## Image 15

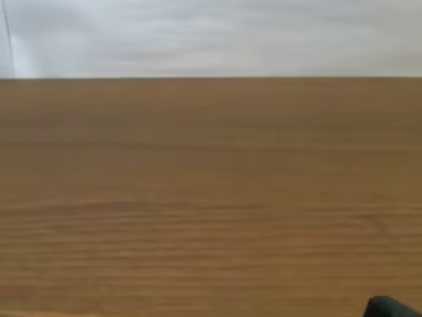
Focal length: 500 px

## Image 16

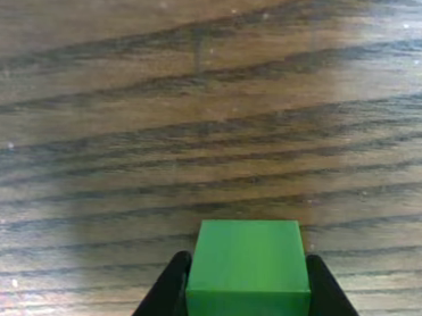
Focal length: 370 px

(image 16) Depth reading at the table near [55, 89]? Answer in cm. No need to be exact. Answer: 9 cm.
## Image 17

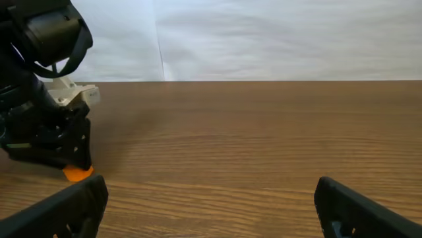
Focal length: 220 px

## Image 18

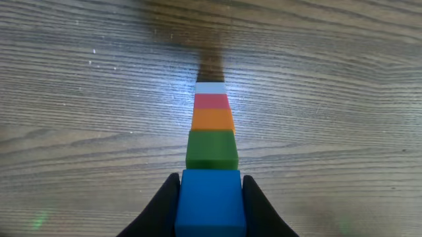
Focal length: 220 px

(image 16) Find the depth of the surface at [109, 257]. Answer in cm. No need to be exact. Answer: 11 cm.
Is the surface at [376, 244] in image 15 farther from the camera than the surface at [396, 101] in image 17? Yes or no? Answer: No.
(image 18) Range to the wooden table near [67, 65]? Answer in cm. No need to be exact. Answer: 18 cm.
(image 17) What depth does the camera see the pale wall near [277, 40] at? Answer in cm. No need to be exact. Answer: 56 cm.
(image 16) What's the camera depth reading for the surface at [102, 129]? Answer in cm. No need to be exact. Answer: 9 cm.
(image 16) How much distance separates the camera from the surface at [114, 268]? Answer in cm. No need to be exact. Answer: 11 cm.
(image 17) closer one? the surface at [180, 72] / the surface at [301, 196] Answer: The surface at [301, 196].
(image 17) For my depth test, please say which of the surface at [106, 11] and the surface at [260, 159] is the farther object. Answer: The surface at [106, 11].
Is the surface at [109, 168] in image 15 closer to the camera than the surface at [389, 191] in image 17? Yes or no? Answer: No.
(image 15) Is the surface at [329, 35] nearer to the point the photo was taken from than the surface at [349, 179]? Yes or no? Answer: No.
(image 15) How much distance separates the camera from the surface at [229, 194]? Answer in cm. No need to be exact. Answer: 43 cm.
